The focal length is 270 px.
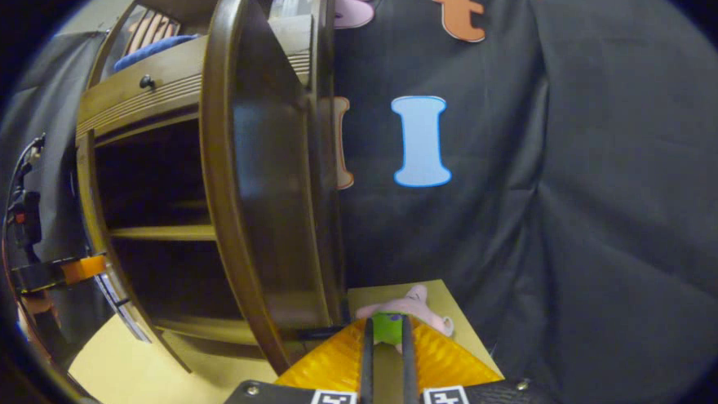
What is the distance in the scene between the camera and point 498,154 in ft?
2.40

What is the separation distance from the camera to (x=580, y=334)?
472mm

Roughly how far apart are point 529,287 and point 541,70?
3.052ft

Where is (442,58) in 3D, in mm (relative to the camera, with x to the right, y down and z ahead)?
(227, -471, 616)

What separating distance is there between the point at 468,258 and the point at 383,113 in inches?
24.04

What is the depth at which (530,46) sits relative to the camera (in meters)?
0.62

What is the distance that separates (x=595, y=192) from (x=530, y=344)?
0.70 metres

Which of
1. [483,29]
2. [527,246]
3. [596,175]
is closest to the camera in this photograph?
[596,175]

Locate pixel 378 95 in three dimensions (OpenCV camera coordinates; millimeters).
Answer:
(46, -307, 615)

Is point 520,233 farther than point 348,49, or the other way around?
point 520,233

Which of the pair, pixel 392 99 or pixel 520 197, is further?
pixel 520 197

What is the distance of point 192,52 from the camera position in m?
0.21

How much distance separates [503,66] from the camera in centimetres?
64.9

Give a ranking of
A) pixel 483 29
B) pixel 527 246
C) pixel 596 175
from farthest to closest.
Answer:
pixel 527 246
pixel 483 29
pixel 596 175

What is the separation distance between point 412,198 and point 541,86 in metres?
0.67

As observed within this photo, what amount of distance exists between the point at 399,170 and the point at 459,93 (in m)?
0.32

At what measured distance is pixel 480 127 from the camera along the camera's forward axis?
0.70 meters

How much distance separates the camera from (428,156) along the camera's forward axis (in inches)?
27.24

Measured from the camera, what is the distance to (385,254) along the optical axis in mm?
764

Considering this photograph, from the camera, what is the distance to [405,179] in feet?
2.30

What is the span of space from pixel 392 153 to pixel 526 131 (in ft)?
1.63

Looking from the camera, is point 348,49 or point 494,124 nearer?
point 348,49

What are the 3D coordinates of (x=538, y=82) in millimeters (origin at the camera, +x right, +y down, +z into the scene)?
(616, -490, 666)
